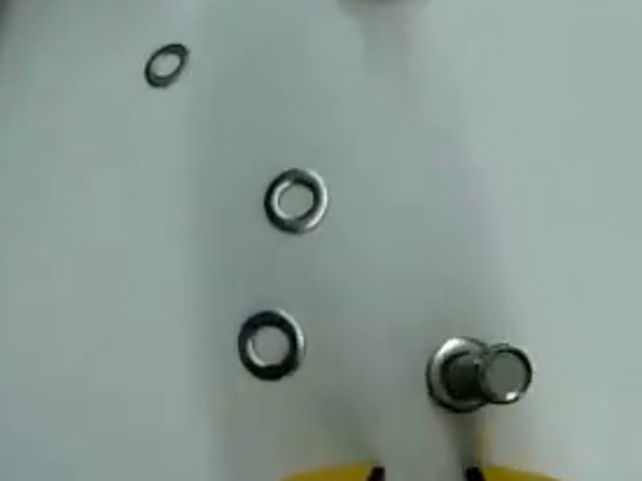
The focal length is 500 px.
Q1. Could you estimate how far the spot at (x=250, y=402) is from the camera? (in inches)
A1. Around 5.2 inches.

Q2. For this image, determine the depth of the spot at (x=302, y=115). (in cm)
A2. Around 15.4 centimeters.

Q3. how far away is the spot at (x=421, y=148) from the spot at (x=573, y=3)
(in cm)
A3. Around 8.6 centimeters.

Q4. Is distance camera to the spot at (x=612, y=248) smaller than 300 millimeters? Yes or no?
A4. Yes.

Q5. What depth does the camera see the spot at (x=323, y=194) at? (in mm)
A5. Around 145 millimeters.

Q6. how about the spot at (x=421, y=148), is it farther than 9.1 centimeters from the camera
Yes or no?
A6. Yes.

